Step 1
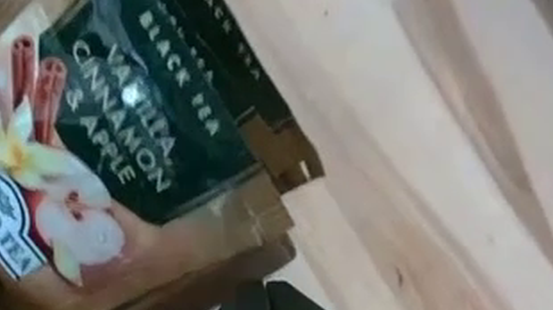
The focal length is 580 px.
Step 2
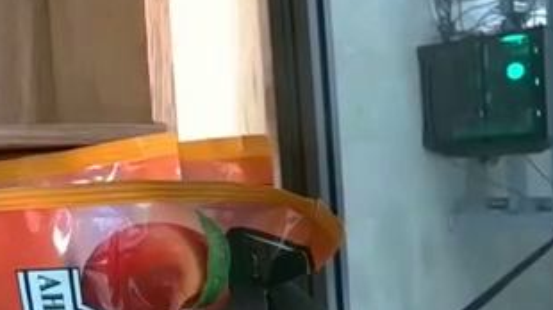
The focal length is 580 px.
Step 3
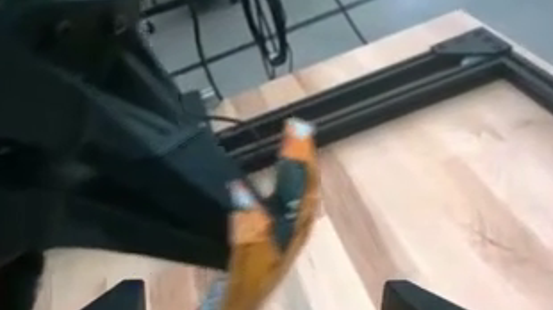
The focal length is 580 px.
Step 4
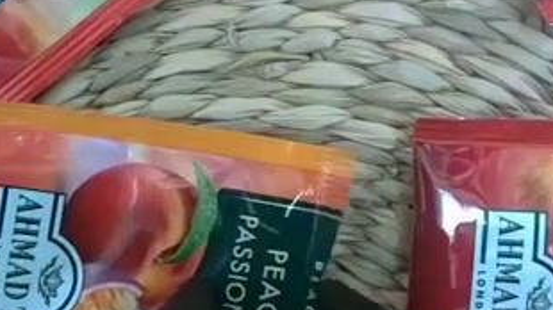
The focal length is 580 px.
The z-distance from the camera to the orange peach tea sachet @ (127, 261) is 10 cm.
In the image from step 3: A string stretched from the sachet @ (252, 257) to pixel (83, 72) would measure 6 cm.
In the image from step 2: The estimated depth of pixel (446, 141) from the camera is 253 cm.
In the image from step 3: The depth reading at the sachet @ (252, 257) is 12 cm.
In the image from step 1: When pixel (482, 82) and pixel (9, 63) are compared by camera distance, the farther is pixel (482, 82).
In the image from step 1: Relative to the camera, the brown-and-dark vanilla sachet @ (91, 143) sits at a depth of 11 cm.
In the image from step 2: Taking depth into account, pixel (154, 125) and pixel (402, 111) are 233 cm apart.
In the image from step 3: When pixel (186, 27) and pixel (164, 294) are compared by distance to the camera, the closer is pixel (164, 294).
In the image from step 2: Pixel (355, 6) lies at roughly 211 cm from the camera.
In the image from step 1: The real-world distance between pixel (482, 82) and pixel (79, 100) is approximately 13 cm.
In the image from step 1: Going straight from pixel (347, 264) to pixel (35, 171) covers 10 cm.
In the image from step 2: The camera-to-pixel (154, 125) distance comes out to 13 cm.
